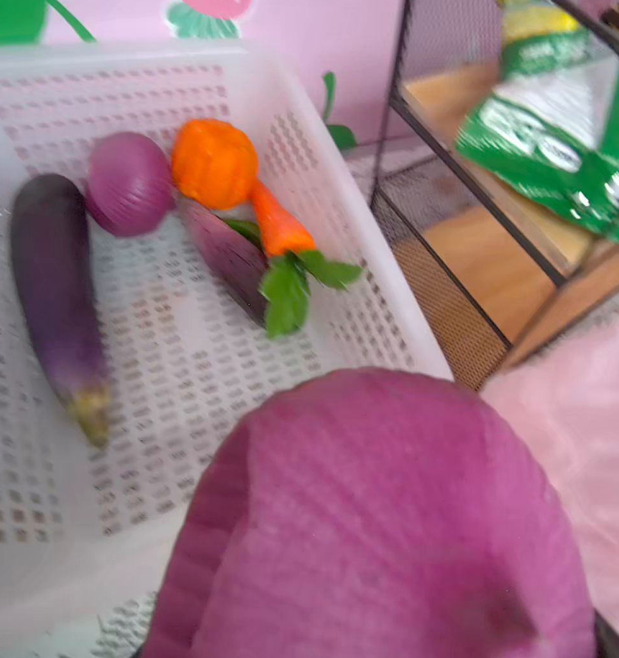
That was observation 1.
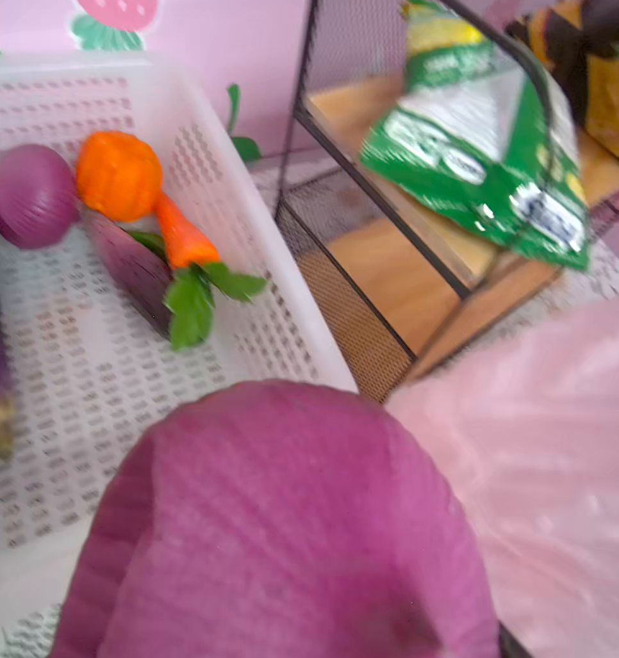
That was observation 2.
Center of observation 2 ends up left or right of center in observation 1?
right
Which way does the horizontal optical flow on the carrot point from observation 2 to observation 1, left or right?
right
